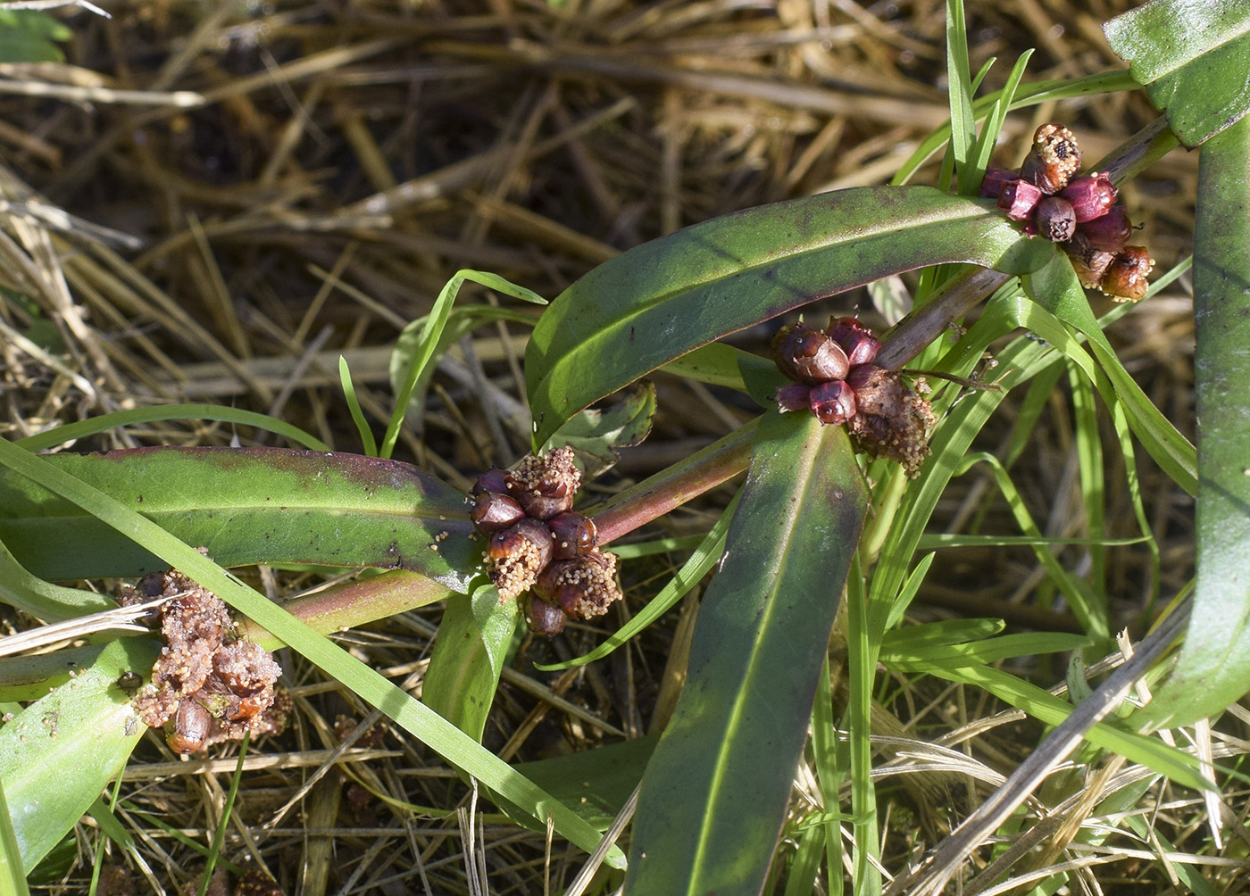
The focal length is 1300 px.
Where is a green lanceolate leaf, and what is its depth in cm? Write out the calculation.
Pixel: (746, 280)
Endpoints: (525, 355), (990, 205)
Span in pixels = √((990 - 525)² + (355 - 205)²) = 489 px
Physical span ≈ 3.5 cm
Depth = focal length × physical span / span in pixels = 1300 × 3.5 / 489 = 9.3 cm
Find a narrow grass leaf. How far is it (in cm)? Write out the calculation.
Pixel: (665, 593)
Endpoints: (543, 670), (740, 495)
Span in pixels = √((740 - 543)² + (670 - 495)²) = 264 px
Physical span ≈ 1.9 cm
Depth = focal length × physical span / span in pixels = 1300 × 1.9 / 264 = 9.4 cm
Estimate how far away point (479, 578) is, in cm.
9.0
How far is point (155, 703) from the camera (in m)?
0.084
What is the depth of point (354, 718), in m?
0.107
